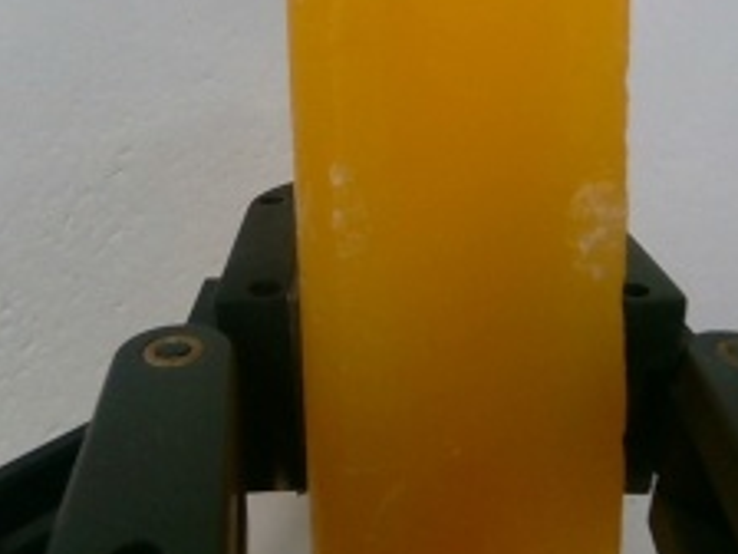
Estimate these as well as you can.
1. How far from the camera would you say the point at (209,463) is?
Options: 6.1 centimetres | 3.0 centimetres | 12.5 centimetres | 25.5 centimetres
6.1 centimetres
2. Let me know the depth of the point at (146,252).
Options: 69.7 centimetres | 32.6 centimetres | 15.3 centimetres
15.3 centimetres
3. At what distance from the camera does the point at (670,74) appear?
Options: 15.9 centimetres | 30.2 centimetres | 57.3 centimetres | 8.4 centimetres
15.9 centimetres
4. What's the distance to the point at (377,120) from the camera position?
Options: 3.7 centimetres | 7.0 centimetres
7.0 centimetres
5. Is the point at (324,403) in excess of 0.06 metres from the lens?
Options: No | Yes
Yes
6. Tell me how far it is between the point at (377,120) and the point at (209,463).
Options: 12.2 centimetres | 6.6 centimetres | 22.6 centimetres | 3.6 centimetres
3.6 centimetres
